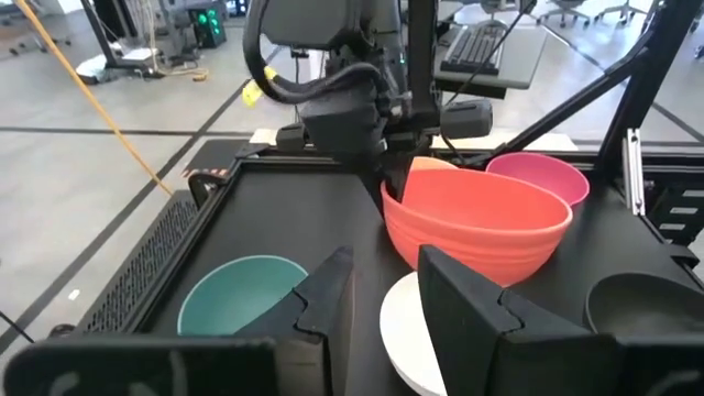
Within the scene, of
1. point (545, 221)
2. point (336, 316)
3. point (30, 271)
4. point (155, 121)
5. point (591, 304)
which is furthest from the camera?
point (155, 121)

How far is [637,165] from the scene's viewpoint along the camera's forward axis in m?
0.616

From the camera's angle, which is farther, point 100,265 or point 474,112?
point 100,265

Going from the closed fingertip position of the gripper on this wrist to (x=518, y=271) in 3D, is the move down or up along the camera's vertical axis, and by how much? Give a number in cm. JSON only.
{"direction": "down", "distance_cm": 3.1}

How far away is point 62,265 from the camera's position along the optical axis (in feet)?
5.552

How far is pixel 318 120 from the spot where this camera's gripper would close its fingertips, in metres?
0.144

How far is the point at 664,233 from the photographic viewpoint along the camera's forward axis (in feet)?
2.430

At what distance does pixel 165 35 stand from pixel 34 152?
7.188ft

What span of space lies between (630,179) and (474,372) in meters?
0.719

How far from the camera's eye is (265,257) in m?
0.445

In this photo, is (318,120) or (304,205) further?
(304,205)

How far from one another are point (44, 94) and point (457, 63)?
4.192 meters

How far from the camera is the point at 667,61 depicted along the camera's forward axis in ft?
1.788

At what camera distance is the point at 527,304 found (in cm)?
6.9

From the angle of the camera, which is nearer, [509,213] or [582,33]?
[509,213]

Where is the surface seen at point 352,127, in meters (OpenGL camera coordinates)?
(-0.001, 0.048, -0.231)

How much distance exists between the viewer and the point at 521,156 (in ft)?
2.012

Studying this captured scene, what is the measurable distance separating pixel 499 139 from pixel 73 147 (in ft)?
9.955

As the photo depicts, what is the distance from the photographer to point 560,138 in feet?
2.616

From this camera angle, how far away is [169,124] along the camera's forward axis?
2907mm

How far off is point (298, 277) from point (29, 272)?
6.323ft

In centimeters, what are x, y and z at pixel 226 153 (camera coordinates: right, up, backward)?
(-90.9, 33.8, -250.9)

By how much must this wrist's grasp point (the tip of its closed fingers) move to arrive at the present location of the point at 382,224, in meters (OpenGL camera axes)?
(0.035, -0.020, -0.482)

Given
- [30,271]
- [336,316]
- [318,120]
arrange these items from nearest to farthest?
[336,316] < [318,120] < [30,271]

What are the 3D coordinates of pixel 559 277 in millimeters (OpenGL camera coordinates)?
(285, -107, -493)

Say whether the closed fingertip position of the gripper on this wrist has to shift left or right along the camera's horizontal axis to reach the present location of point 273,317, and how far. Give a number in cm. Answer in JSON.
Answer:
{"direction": "left", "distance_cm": 2.5}

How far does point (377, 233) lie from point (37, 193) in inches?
100.22
